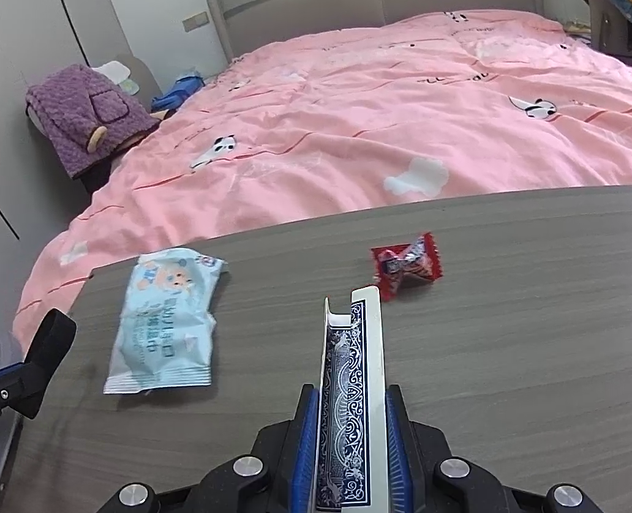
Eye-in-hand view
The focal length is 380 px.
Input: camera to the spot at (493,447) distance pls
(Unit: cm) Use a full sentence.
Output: From the viewpoint of this photo, the spot at (493,447) is 12.4 centimeters away.
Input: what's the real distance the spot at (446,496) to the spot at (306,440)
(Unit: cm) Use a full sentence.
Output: The direct distance between the spot at (446,496) and the spot at (306,440) works out to 3.6 centimeters.
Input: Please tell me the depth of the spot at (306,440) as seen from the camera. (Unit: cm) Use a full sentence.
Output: The distance from the camera to the spot at (306,440) is 8.4 centimeters.
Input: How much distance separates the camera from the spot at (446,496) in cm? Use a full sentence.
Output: Seen from the camera, the spot at (446,496) lies at a depth of 6.3 centimeters.
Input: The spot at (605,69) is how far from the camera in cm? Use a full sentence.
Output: The estimated depth of the spot at (605,69) from the camera is 69.1 centimeters.
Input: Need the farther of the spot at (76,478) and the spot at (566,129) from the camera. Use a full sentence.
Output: When the spot at (76,478) and the spot at (566,129) are compared by camera distance, the farther is the spot at (566,129).
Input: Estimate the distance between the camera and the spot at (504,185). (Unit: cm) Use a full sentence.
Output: The distance from the camera to the spot at (504,185) comes out to 34.3 centimeters.
